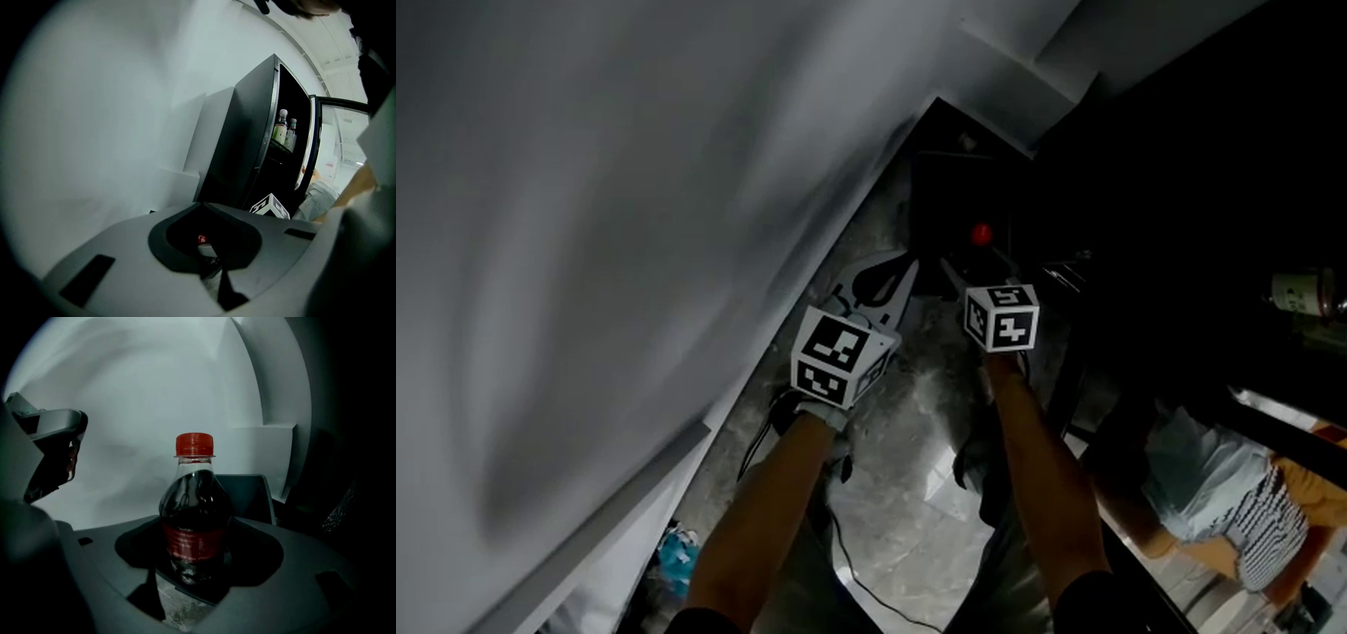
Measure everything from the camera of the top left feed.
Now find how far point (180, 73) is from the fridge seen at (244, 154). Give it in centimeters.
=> 53.1
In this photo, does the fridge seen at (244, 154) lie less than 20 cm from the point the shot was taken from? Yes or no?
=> No
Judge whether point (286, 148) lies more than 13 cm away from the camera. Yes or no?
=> Yes
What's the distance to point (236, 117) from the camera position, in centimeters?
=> 43.8
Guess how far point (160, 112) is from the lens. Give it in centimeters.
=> 43.2
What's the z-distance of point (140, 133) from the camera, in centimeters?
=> 43.0
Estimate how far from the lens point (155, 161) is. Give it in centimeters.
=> 47.1
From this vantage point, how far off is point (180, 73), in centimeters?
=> 40.5
